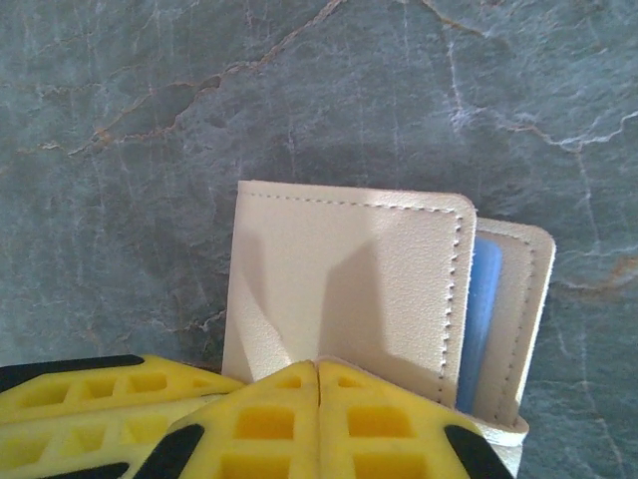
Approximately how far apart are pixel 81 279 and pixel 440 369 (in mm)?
168

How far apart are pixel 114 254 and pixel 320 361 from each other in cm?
11.8

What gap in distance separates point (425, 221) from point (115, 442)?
8.2 centimetres

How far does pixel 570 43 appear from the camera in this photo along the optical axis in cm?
8.6

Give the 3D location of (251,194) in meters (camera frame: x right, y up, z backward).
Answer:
(-0.019, 0.011, -0.105)

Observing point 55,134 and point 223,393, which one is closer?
point 223,393

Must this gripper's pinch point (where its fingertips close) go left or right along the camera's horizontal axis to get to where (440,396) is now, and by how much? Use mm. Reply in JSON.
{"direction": "right", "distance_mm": 25}

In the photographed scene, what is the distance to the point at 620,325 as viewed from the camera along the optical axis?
0.270 feet

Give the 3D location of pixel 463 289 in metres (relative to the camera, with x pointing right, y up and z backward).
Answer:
(0.028, -0.011, -0.079)

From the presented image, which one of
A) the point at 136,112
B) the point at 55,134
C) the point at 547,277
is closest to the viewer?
the point at 547,277

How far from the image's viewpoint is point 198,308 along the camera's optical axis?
0.142 m

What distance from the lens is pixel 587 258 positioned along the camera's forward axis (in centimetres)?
8.5

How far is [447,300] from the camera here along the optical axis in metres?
0.080

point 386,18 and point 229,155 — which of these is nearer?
point 386,18

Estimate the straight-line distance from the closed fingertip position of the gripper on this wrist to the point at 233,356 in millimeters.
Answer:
33

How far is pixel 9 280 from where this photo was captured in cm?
21.2

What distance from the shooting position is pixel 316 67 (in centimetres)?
11.7

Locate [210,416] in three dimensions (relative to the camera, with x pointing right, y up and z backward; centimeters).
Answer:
(-1.9, -3.1, -6.7)

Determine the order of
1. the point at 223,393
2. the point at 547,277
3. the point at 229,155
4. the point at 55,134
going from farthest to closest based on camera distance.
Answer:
the point at 55,134 > the point at 229,155 > the point at 223,393 > the point at 547,277

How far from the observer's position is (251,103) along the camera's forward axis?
0.129 m

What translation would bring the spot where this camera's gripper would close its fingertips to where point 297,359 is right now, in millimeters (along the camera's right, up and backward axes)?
(-7, 3, -7)

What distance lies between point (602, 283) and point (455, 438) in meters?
0.051

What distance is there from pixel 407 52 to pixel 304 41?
0.034 m

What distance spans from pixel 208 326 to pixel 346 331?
2.67 inches

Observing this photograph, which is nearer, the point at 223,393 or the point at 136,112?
the point at 223,393

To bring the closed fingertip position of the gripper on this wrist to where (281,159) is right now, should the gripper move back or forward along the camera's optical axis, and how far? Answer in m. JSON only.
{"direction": "forward", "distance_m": 0.030}

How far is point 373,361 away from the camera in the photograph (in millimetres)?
89
